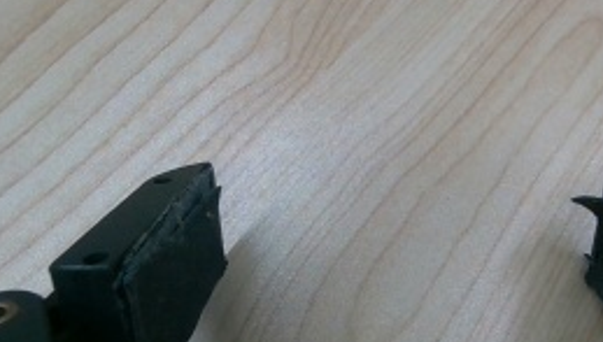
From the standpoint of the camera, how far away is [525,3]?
0.427 ft

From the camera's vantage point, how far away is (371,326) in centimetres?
9.7

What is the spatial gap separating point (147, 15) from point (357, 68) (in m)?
0.057

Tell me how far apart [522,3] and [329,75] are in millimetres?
56

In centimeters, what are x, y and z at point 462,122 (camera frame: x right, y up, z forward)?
(3.8, 1.1, 11.5)

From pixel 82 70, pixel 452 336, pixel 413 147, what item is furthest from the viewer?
pixel 82 70

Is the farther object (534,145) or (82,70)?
(82,70)

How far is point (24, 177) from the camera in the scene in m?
0.122

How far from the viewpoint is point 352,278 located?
0.102 metres

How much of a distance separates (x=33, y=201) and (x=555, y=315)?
0.113 metres

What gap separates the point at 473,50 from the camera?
0.125 m

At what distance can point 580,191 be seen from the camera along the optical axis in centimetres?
10.4

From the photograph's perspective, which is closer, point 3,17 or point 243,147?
point 243,147

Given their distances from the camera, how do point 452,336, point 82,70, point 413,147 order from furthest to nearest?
point 82,70, point 413,147, point 452,336

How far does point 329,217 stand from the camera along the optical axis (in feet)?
0.356

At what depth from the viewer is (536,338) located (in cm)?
9.1

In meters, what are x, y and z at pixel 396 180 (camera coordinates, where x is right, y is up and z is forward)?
(0.021, -0.002, 0.111)

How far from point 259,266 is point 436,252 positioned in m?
0.037

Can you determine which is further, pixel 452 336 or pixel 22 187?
pixel 22 187

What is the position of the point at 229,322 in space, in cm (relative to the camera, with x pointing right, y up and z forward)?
(-1.4, -3.0, 10.1)

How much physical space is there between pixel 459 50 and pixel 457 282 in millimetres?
60

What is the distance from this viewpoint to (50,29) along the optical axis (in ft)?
0.468
